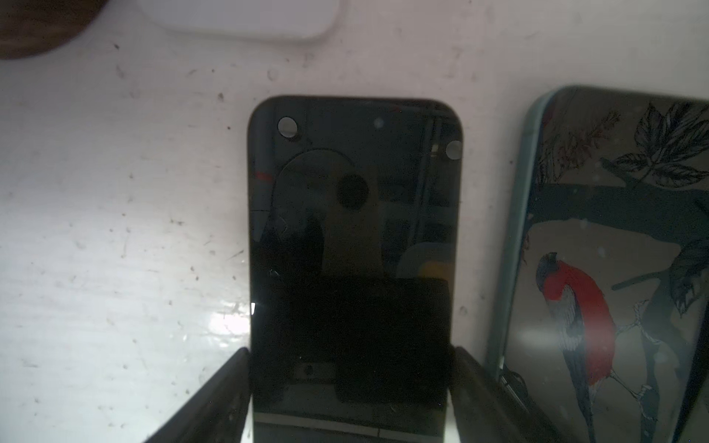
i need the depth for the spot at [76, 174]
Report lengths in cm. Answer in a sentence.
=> Looking through the camera, the spot at [76, 174] is about 9.1 centimetres away.
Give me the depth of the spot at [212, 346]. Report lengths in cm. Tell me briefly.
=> The spot at [212, 346] is at a depth of 9.6 centimetres.
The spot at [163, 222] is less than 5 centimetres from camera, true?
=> Nope
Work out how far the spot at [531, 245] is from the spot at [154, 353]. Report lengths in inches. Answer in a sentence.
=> A straight line from the spot at [531, 245] to the spot at [154, 353] would be 5.7 inches long.
